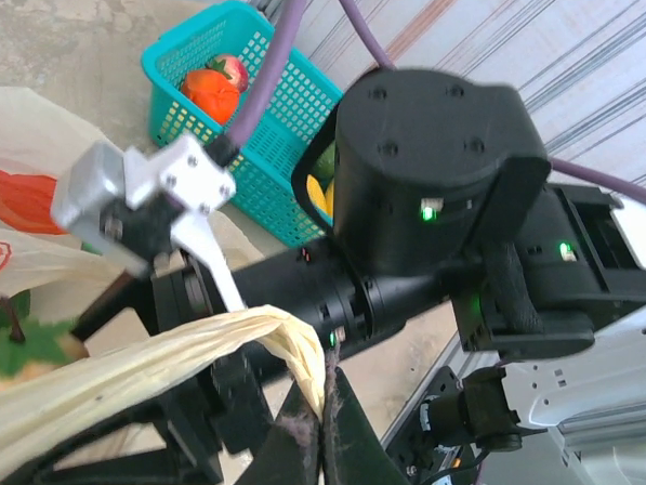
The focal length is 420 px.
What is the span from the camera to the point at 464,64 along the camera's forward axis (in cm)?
70.7

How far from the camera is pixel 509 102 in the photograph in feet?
0.47

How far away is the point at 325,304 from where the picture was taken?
183 millimetres

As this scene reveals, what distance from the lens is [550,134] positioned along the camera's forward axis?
671 mm

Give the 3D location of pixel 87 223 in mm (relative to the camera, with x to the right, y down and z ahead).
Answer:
(-77, -6, 135)

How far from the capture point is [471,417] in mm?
495

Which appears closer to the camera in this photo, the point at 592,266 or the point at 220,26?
the point at 592,266

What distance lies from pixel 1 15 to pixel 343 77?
0.56 meters

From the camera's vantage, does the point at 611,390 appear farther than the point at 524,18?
No

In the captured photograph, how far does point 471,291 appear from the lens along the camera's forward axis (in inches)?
7.62

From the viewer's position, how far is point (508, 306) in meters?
0.17

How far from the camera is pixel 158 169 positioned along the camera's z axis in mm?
131

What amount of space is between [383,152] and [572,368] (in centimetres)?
40.5

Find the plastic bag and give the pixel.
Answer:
(36,123)

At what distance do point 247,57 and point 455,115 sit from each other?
540mm

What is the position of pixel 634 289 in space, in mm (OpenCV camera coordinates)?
(136, 21, 186)

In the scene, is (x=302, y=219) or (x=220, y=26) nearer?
(x=302, y=219)

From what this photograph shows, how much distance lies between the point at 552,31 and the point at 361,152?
0.66m
